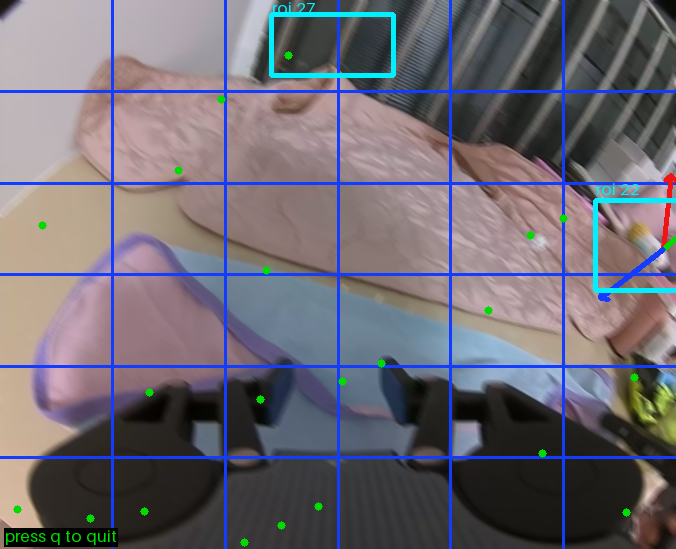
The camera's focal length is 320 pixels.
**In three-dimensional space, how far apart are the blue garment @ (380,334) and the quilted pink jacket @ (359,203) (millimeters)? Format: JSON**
{"estimate_mm": 175}

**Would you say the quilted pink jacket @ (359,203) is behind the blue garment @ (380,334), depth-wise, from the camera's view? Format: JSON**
{"estimate": true}

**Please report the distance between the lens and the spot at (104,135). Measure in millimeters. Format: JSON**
{"estimate_mm": 264}

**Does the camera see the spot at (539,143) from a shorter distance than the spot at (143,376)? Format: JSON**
{"estimate": false}

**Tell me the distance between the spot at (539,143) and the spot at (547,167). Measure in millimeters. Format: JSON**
{"estimate_mm": 101}

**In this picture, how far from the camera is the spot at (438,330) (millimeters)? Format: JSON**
{"estimate_mm": 260}

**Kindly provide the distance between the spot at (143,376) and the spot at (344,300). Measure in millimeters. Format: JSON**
{"estimate_mm": 155}

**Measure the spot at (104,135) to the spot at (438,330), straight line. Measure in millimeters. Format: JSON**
{"estimate_mm": 421}

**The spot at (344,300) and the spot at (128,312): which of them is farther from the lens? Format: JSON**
{"estimate": "spot at (344,300)"}

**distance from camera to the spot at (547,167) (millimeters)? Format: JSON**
{"estimate_mm": 644}

